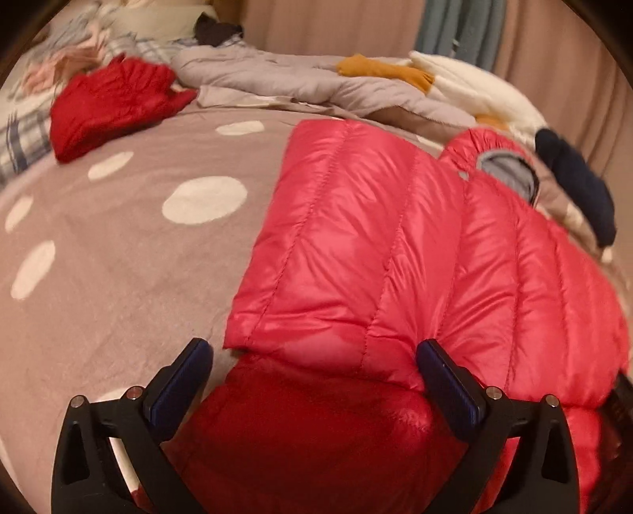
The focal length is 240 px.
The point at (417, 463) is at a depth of 2.6 inches.
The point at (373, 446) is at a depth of 2.7 inches.
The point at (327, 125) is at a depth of 5.3 inches.
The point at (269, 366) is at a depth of 3.6 inches.
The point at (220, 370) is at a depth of 3.9 inches.
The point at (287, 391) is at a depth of 3.3 inches.
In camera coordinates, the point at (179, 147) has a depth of 9.3 inches.
